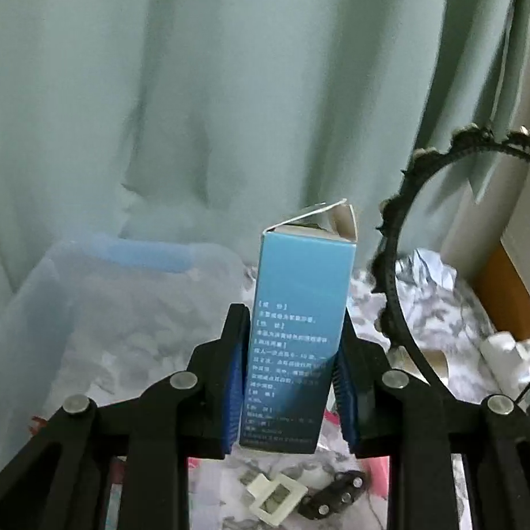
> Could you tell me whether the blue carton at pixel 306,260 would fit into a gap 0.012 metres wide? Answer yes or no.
no
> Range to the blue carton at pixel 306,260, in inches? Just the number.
3.6
